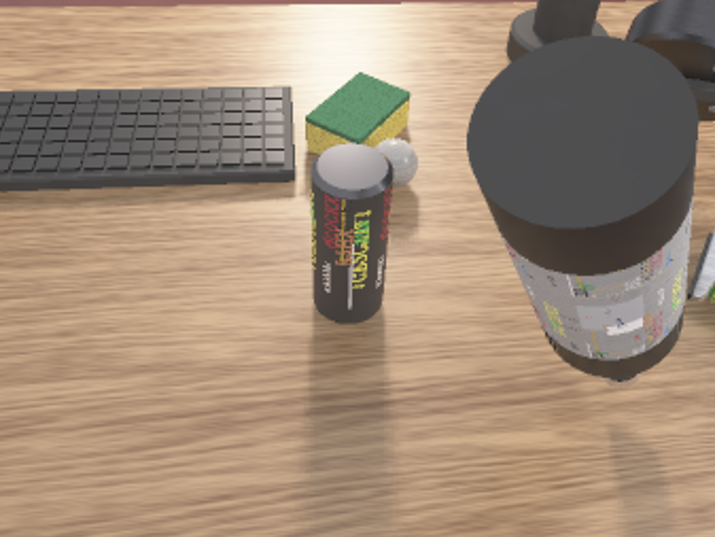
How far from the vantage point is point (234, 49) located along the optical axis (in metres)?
0.784

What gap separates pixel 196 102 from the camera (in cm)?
69.1

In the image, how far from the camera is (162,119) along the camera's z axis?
2.205 ft

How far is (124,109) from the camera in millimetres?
680

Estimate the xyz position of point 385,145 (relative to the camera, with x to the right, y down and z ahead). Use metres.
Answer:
(0.024, -0.106, 0.621)

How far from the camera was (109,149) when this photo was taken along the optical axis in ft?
2.121

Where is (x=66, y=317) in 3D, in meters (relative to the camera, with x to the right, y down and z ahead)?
(-0.210, 0.035, 0.543)

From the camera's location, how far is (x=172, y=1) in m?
2.684

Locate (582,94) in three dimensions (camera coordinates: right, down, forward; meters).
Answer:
(0.077, -0.060, 0.244)

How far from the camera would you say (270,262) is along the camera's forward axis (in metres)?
0.584

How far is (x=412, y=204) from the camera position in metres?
0.632

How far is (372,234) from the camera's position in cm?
47.4
